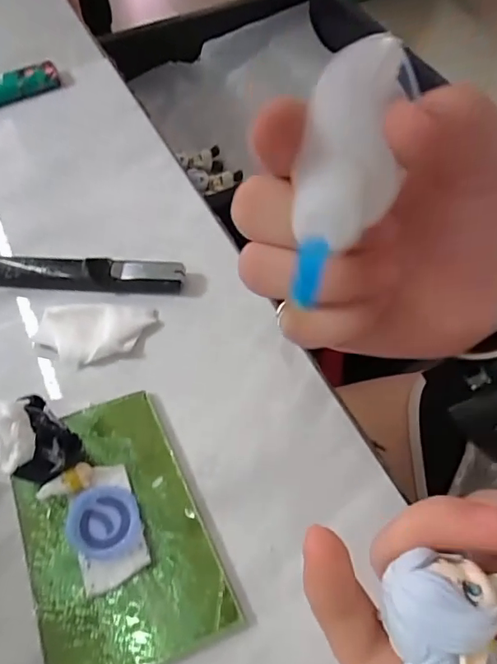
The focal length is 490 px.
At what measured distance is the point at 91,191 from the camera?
0.994ft

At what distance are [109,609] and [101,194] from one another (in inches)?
8.99

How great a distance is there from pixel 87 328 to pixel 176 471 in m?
0.08

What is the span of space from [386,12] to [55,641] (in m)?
2.04

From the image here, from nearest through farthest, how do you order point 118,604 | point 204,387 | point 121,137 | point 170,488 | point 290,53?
point 118,604 < point 170,488 < point 204,387 < point 121,137 < point 290,53

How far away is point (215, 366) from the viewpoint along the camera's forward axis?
0.23 metres

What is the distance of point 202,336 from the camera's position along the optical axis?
0.787ft

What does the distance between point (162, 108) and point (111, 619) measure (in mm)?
552

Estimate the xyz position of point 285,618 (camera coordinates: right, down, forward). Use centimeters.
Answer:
(1.3, 10.3, 17.2)

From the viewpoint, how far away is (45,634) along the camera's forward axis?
0.542 feet

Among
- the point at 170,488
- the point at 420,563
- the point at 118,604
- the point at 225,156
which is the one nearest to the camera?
the point at 420,563

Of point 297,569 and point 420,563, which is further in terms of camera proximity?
point 297,569

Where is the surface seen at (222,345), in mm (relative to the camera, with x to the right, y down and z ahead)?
(-13, 7, 237)

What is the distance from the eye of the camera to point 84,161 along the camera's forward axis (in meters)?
0.32

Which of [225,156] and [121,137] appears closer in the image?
[121,137]

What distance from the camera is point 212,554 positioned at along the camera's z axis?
183 millimetres

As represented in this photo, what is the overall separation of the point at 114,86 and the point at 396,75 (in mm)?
268

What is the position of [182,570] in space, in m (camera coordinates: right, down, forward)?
(-0.025, 0.089, 0.178)

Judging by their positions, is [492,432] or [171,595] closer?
[171,595]

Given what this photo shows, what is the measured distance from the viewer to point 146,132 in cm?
32.0

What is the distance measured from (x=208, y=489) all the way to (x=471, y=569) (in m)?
0.10

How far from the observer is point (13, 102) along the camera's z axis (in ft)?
1.10

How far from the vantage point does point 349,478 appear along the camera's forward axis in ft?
0.66
